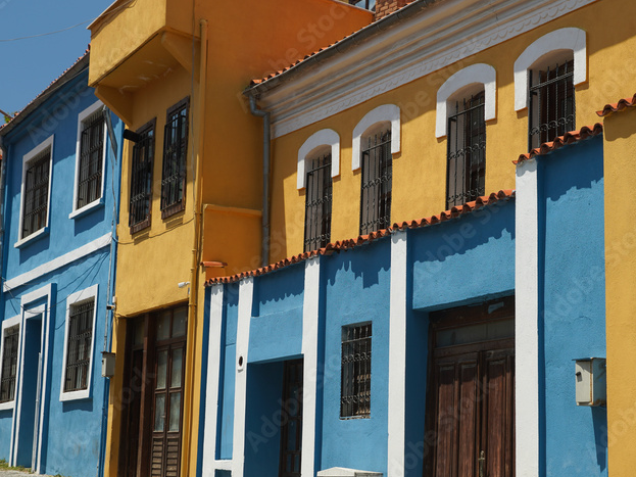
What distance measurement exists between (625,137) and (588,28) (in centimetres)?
317

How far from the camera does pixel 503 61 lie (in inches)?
446

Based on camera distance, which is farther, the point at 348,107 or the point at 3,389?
the point at 3,389

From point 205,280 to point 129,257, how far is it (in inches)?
109

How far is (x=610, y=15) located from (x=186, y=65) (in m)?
7.06

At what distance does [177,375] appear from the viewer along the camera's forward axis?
607 inches

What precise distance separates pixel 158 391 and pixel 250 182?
3477 mm

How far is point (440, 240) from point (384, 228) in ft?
10.5

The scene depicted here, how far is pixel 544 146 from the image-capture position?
838 cm

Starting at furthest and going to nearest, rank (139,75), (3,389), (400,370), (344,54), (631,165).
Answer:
(3,389), (139,75), (344,54), (400,370), (631,165)

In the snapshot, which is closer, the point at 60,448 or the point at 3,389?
the point at 60,448

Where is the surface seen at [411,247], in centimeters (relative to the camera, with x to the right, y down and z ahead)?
(93, 9, 1033)

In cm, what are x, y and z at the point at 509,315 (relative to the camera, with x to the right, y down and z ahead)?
(170, 68, 924)

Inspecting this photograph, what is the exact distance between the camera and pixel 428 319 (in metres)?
10.3

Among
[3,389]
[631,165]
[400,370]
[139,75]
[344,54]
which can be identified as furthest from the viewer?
[3,389]

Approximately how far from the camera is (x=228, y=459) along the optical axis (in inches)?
526

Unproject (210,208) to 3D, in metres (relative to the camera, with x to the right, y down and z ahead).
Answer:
(-1.49, -0.41, 14.70)

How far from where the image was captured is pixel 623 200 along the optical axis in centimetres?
744

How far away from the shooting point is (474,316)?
31.9ft

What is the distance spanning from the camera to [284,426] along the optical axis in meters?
13.1

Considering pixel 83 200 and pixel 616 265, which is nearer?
pixel 616 265

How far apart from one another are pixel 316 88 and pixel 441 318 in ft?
17.2

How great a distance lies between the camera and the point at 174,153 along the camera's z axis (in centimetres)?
1589
